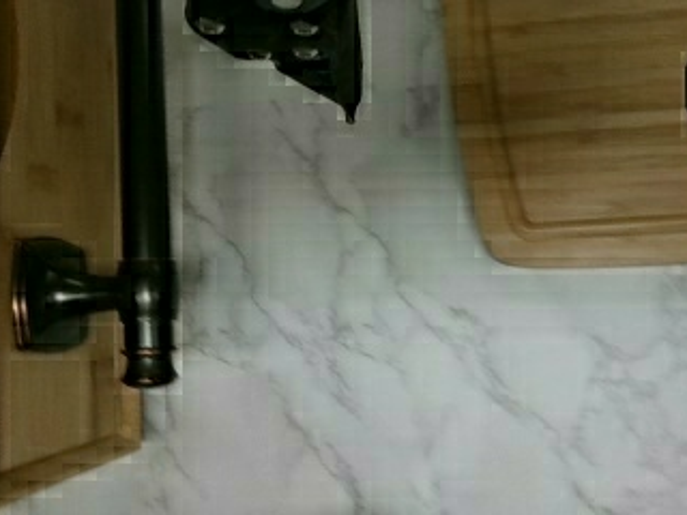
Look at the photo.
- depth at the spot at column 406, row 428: 36.8 centimeters
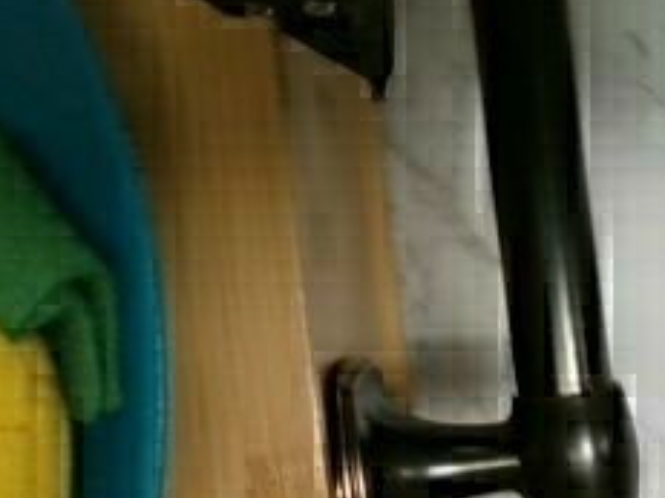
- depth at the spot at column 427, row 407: 28.3 centimeters
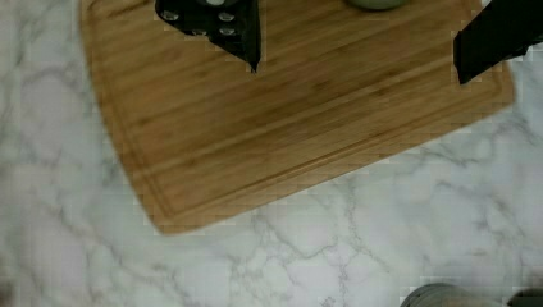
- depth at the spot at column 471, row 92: 42.8 centimeters
